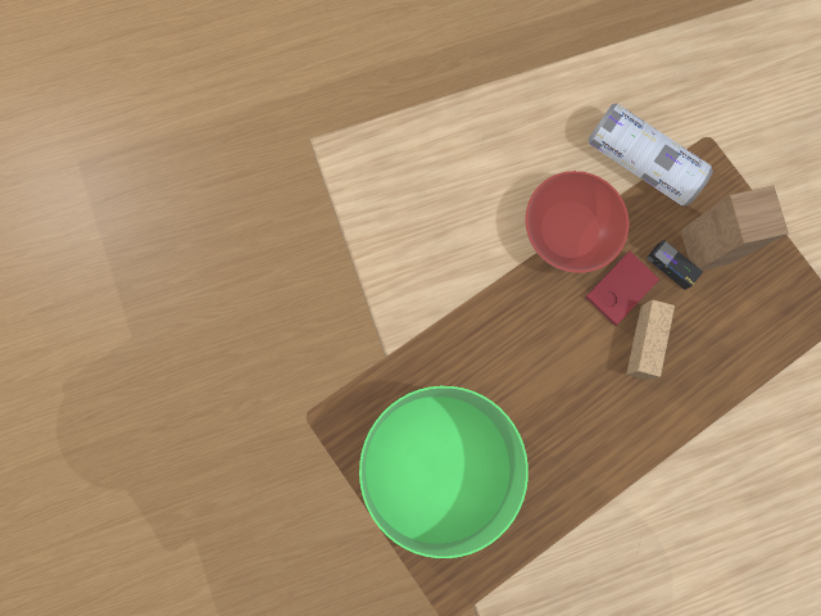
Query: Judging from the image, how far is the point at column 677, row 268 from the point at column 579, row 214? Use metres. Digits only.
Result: 0.123
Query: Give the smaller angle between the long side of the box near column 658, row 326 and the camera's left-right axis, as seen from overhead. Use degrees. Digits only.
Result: 76
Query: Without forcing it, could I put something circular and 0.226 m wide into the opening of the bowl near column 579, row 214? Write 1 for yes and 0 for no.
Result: 0
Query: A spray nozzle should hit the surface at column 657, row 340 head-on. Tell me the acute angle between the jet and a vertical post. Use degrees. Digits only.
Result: 0
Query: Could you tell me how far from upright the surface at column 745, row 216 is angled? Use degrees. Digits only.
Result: 90
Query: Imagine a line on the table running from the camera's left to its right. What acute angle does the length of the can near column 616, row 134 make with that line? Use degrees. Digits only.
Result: 34
